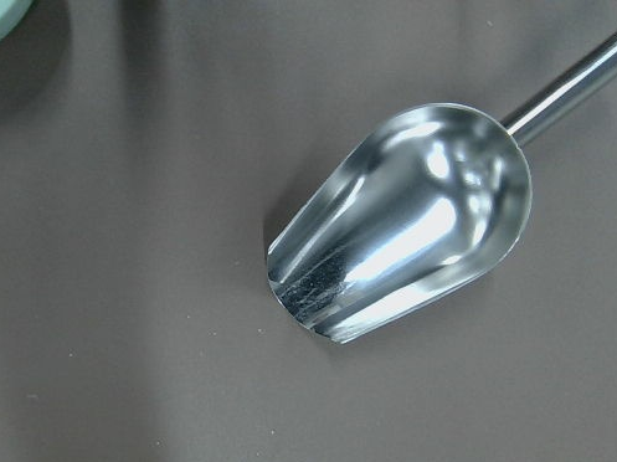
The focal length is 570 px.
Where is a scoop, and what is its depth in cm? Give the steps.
Position in the image: (402, 225)
Endpoints: (420, 106), (501, 261)
Size in the image = sqrt((501 - 420)^2 + (261 - 106)^2) = 175 px
Real size: about 9.3 cm
Depth = focal length * real size / size in the image = 570 * 9.3 / 175 = 30.3 cm
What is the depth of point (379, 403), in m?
0.350
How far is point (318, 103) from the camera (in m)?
0.338
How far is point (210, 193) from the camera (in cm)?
34.0
